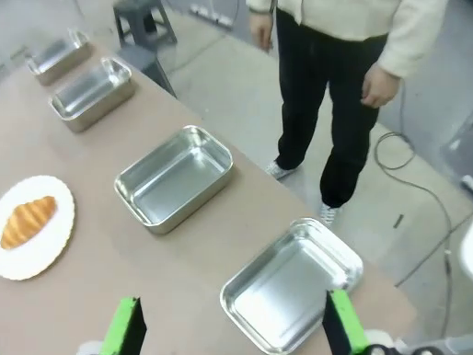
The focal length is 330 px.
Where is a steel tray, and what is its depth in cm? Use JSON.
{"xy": [274, 298], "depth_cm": 47.8}
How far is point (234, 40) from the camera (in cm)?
219.4
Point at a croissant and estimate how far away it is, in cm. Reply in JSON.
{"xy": [30, 217], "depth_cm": 56.2}
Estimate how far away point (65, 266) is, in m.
0.543
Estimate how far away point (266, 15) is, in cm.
83.4
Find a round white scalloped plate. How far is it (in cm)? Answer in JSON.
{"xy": [20, 263], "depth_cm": 54.4}
